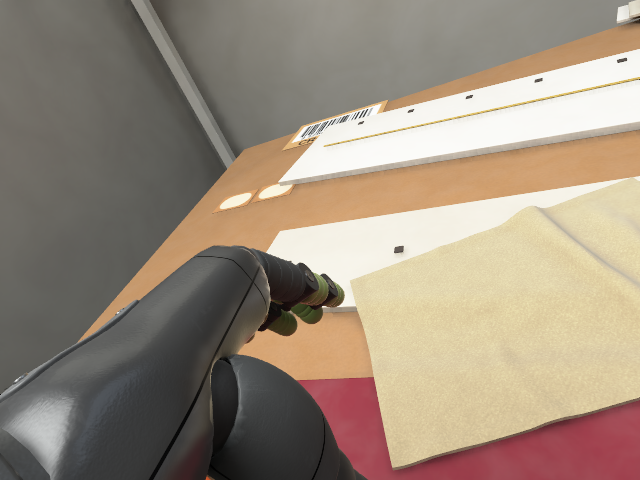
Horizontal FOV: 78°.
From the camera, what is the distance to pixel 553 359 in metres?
0.412

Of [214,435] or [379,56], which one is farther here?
[379,56]

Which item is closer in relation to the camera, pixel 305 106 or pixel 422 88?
pixel 422 88

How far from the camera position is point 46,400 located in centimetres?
6.8

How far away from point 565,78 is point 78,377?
1135 mm

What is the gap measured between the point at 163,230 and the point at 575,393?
6.262 feet

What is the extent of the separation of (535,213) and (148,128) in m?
1.937

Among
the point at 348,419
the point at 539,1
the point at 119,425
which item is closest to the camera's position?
the point at 119,425

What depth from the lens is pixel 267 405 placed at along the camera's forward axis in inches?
3.67

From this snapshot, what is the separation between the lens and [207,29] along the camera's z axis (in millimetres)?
2029

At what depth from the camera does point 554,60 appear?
109.1cm

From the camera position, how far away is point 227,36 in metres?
2.028

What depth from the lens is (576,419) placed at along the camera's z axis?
0.361 metres

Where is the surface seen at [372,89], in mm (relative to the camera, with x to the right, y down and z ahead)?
(272, -779, 2028)

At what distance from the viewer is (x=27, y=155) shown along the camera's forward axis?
4.722 ft

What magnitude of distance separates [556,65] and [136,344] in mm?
1285

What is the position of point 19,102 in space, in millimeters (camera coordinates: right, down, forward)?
(-1110, -508, 1447)

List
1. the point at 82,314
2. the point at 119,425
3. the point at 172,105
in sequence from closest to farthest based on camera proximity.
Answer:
1. the point at 119,425
2. the point at 82,314
3. the point at 172,105

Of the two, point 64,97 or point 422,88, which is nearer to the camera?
point 64,97

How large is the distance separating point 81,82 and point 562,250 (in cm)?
192.9

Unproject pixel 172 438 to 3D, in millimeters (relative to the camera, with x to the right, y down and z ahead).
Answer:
(-27, 37, 73)

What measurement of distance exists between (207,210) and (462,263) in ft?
2.817

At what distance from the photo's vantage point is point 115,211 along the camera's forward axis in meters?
1.736
